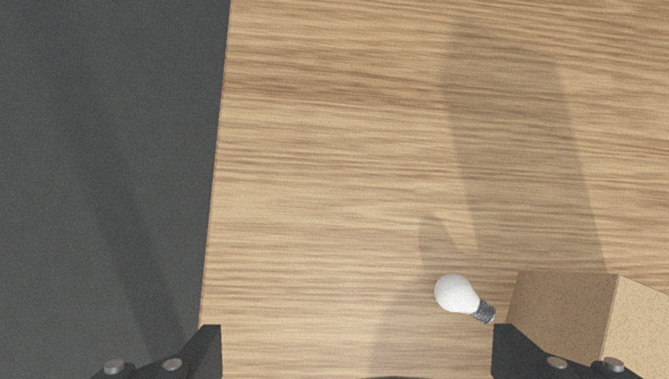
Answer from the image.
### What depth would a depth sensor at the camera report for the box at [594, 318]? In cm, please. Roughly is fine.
Maybe 21 cm.

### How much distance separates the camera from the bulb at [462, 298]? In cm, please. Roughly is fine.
The depth is 26 cm.

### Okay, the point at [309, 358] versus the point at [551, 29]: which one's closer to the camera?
The point at [309, 358] is nearer the lens.

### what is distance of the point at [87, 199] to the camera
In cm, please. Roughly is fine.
116 cm or so.

